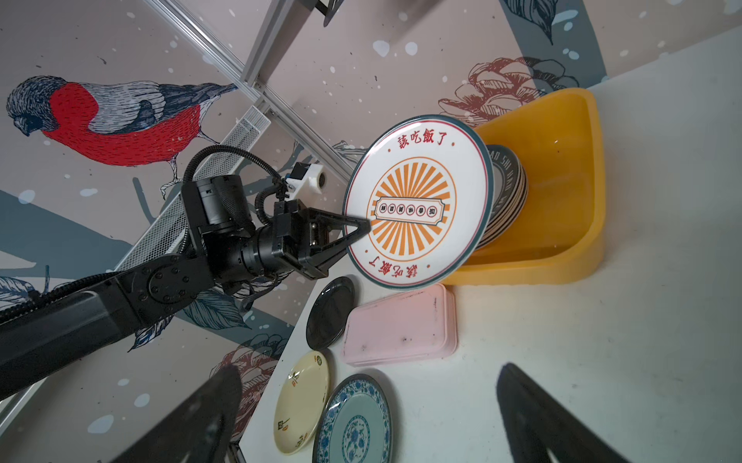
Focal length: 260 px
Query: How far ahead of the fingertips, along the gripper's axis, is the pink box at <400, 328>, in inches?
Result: 8.1 inches
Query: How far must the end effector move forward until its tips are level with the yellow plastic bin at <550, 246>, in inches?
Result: 7.9 inches
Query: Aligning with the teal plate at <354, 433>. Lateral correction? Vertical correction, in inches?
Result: 0.8 inches to the left, 12.4 inches down
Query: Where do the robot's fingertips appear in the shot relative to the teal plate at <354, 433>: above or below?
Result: above
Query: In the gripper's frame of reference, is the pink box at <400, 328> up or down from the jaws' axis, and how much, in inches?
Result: 7.8 inches down
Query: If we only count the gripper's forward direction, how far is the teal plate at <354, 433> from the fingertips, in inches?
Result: 5.6 inches
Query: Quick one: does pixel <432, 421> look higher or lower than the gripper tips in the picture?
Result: lower
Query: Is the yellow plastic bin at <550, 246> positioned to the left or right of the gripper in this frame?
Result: right
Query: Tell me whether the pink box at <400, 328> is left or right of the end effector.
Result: right
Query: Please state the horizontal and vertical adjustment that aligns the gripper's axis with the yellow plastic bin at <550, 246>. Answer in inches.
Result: 8.5 inches to the right, 2.8 inches down
